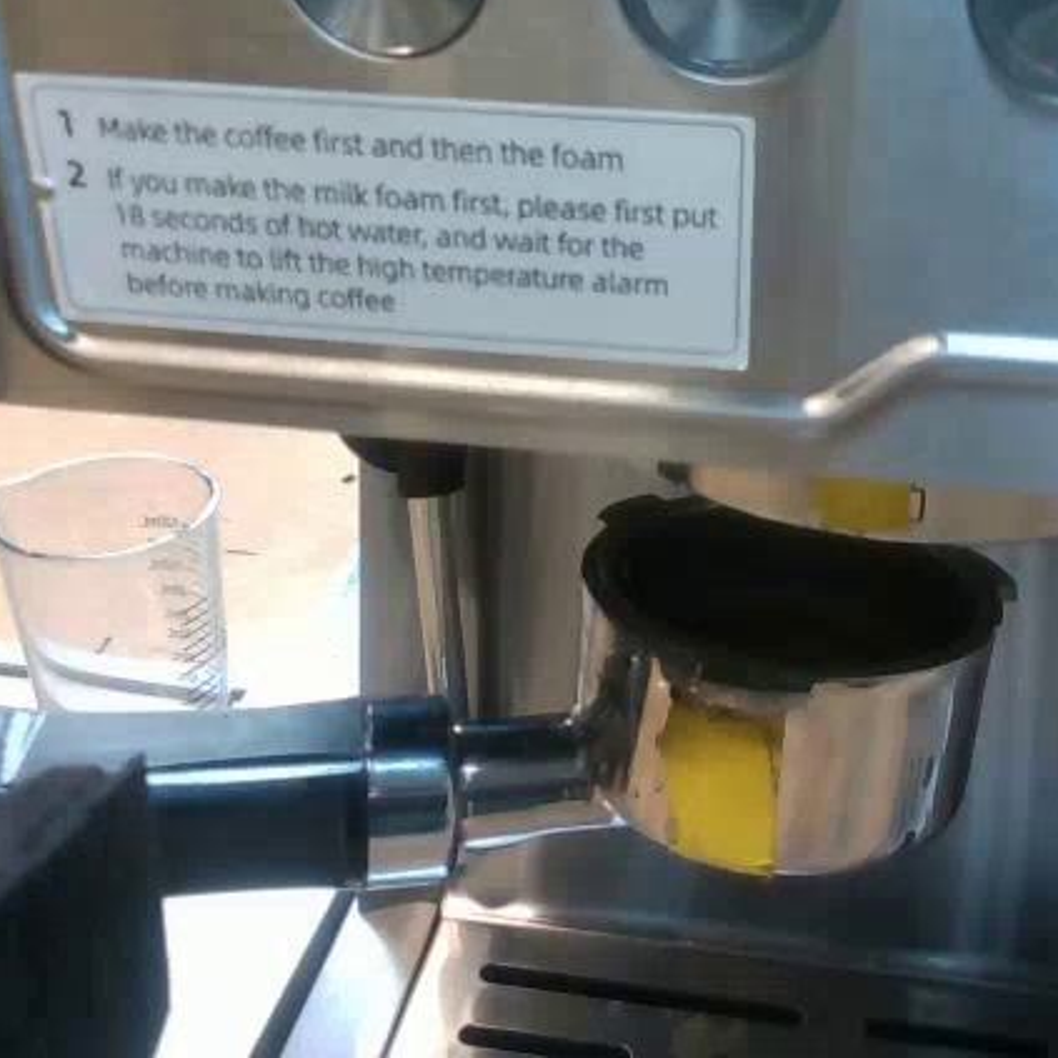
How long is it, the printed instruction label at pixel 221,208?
~7.1cm
